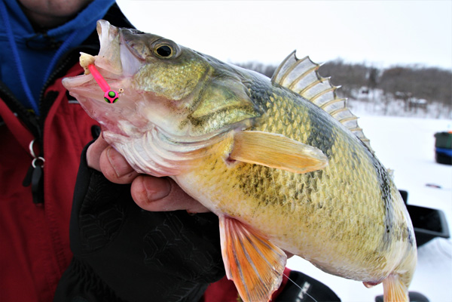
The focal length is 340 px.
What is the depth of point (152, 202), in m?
0.200
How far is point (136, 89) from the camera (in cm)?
17.5
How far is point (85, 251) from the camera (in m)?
0.246
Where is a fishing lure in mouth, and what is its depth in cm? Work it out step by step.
Location: (105, 85)
Opposite edges: (89, 64), (116, 100)
Apparent size = √((116 - 89)² + (100 - 64)²) = 45 px
True size ≈ 2.2 cm
Distance = focal length × true size / apparent size = 340 × 2.2 / 45 = 16.6 cm
